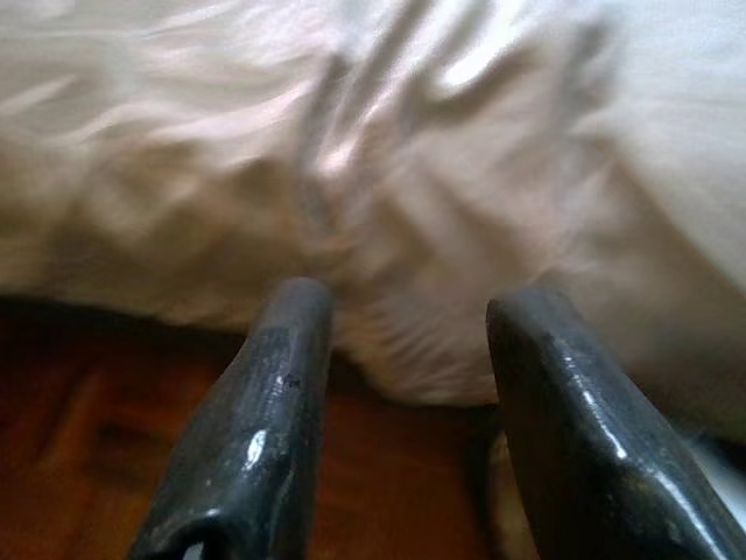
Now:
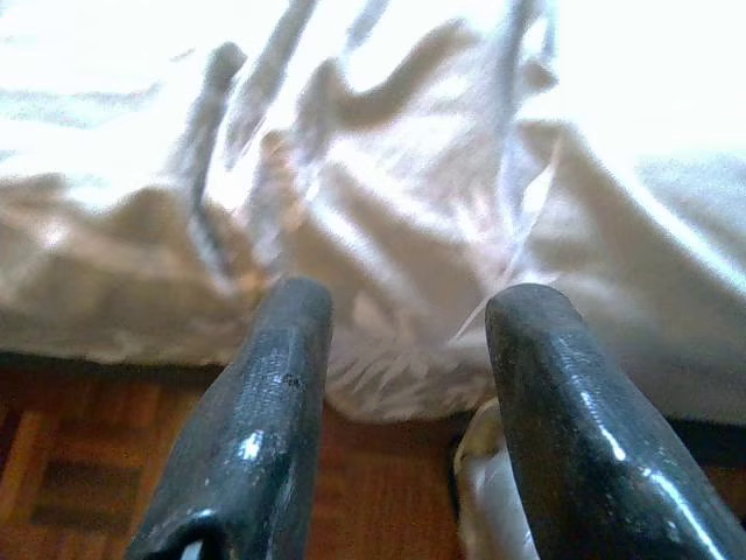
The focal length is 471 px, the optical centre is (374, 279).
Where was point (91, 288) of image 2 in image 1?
[200, 239]
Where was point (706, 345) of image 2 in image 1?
[725, 341]
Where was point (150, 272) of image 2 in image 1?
[252, 229]
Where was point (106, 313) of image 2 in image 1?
[206, 262]
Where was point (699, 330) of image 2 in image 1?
[719, 326]
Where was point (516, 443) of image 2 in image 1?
on the gripper
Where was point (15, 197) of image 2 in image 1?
[154, 159]
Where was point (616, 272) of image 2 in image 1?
[647, 266]
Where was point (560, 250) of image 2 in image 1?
[599, 243]
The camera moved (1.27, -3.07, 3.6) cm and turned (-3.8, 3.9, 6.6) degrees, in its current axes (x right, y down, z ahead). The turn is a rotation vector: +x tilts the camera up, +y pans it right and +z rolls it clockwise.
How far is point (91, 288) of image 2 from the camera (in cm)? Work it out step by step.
Same point in image 1: (200, 239)
Lens distortion: small
Without the rotation = (200, 239) rotated by (3.8, -3.9, -6.6) degrees = (156, 229)
Parallax in x = 156 - 91 = 65 px
Pixels from centre = 156 - 374 = -218 px
Depth = (focal length * move right - pixels from centre * move ahead) / parallax = (471 * 1.27 - (-218) * 3.6) / 65 = (598.17 - (-784.8)) / 65 = 1382.97 / 65 = 21.3 cm
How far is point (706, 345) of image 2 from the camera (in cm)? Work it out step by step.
Same point in image 1: (725, 341)
Lens distortion: small
Without the rotation = (725, 341) rotated by (3.8, -3.9, -6.6) degrees = (679, 271)
Parallax in y = 271 - 345 = -74 px
Pixels from centre = 271 - 279 = -8 px
Depth = (focal length * move down - pixels from centre * move ahead) / parallax = (471 * (-3.07) - (-8) * 3.6) / (-74) = (-1445.97 - (-28.8)) / (-74) = -1417.17 / (-74) = 19.2 cm
